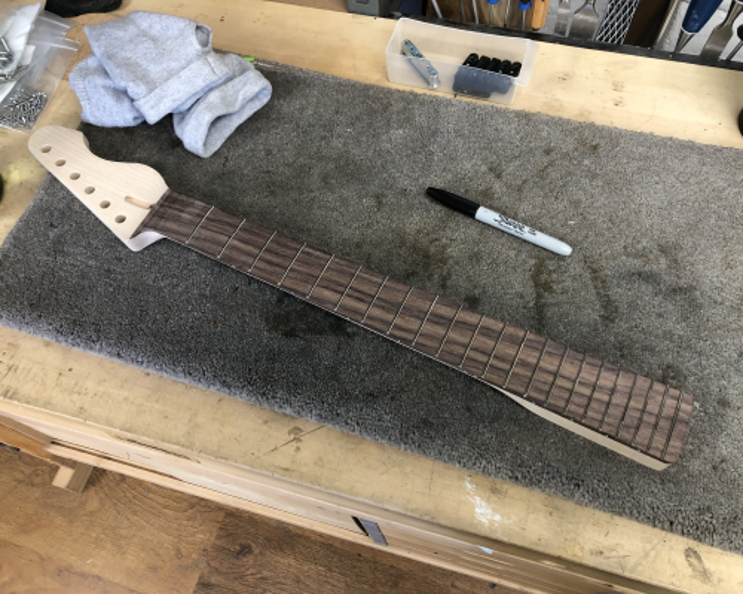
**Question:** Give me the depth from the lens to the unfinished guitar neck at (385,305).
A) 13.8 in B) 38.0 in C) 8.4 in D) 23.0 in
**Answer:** D

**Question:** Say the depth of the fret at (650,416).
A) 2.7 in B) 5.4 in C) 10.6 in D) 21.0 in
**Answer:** D

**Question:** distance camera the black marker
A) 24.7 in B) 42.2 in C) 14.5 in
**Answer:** A

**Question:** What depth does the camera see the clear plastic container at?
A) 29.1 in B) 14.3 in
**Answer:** A

